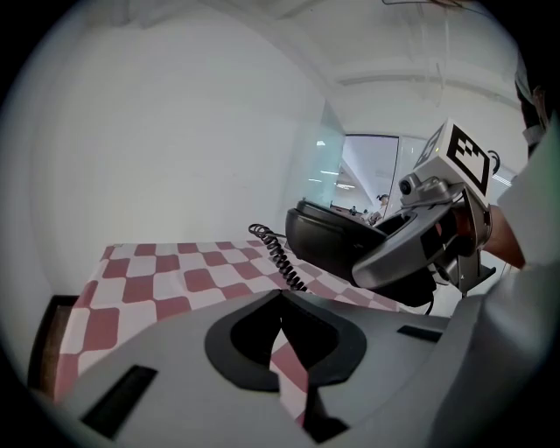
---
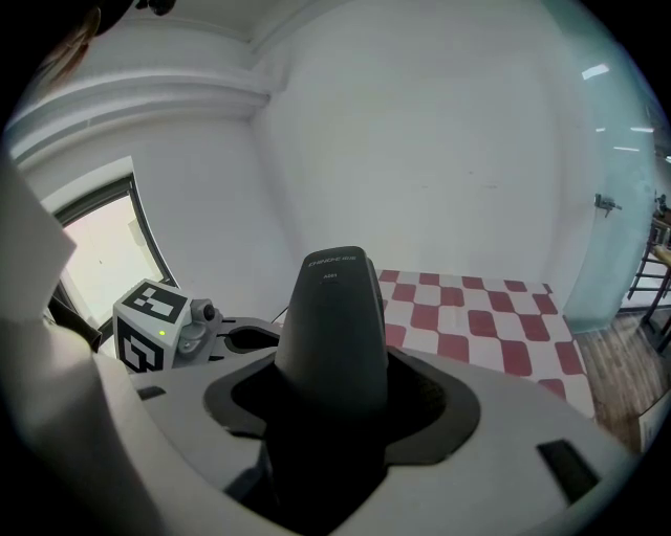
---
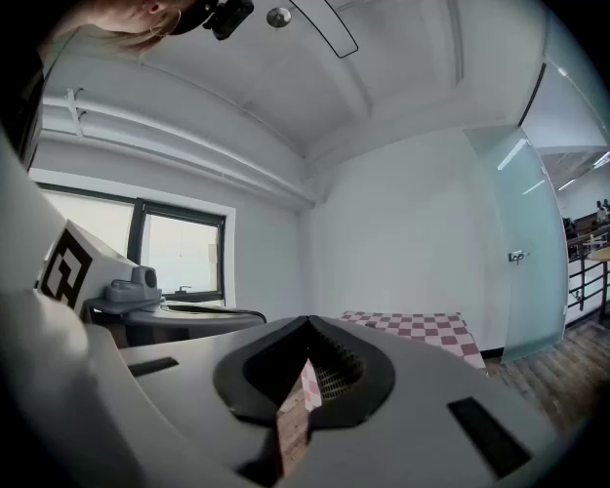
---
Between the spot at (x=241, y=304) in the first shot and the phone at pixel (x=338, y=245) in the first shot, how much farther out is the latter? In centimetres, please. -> Roughly 2.7 cm
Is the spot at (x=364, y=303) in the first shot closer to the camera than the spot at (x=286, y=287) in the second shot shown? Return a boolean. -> True
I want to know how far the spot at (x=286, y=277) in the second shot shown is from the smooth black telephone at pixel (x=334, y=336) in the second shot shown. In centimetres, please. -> Roughly 160.3 cm
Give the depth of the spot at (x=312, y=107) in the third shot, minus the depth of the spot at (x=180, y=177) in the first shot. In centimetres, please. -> 92.5 cm
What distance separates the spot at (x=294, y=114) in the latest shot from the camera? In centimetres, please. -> Roughly 173.9 cm
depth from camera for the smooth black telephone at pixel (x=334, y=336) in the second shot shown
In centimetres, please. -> Roughly 8.0 cm
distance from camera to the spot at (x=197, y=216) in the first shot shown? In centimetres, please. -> Roughly 87.9 cm
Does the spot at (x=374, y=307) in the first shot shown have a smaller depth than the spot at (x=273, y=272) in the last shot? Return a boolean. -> True
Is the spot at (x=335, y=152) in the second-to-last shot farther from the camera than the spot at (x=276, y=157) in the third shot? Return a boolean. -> False
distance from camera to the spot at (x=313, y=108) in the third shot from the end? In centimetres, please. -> Roughly 126.8 cm
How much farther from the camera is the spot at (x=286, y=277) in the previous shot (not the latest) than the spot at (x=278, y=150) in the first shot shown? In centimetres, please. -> 40.4 cm
